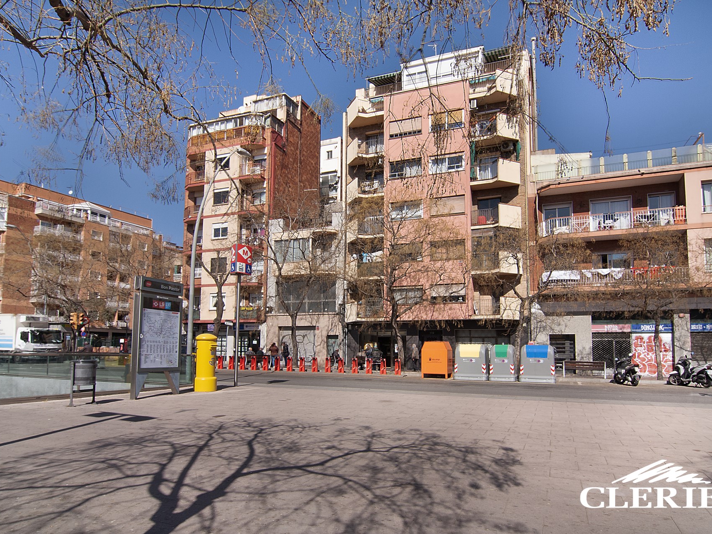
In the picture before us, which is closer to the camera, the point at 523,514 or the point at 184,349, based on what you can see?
the point at 523,514

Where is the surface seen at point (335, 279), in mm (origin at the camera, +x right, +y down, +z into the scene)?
(-1393, 871, 35450)

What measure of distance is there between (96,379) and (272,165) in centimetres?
3146

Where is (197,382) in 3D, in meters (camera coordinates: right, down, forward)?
(-4.53, 3.30, 14.86)

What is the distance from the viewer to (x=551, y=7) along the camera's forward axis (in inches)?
164

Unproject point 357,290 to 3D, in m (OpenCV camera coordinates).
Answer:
(0.12, 1.57, 34.98)

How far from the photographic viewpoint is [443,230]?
30.3 meters

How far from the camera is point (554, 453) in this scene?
7.01 meters

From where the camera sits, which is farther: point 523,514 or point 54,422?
point 54,422

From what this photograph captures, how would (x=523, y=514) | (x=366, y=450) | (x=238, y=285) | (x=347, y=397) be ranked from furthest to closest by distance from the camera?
(x=238, y=285) → (x=347, y=397) → (x=366, y=450) → (x=523, y=514)

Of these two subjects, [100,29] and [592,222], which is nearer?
[100,29]

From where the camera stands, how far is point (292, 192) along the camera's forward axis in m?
43.4

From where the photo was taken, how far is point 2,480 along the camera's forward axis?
536 cm

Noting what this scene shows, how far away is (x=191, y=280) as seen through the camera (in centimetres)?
1984

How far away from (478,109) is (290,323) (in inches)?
790

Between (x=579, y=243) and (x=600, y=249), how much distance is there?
12.0 feet

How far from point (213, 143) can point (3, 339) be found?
37.7m

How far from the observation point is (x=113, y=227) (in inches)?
2396

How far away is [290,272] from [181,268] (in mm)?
22468

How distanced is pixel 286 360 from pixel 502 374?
50.1ft

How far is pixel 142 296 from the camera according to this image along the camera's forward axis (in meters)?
12.7

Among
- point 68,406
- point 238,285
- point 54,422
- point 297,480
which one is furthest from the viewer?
point 238,285

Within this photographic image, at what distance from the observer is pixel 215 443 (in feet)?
24.0
